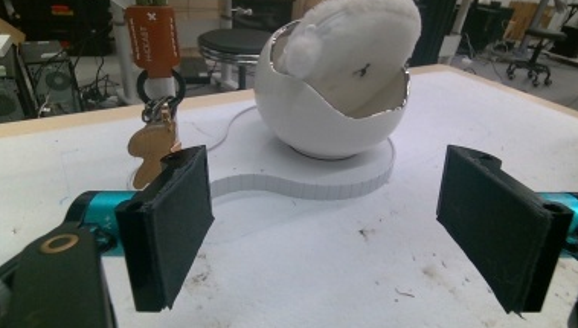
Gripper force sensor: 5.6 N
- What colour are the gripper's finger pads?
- Black.
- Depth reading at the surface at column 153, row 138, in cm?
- 22.4cm.
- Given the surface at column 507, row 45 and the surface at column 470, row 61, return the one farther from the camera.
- The surface at column 507, row 45.
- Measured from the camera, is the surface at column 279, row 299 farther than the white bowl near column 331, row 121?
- No.
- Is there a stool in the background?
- Yes, a round-seated stool is in the background.
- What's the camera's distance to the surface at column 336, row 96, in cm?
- 30.8cm.
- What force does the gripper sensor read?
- 5.6 N.
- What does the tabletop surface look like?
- It is white with scattered dark smudges and specks.
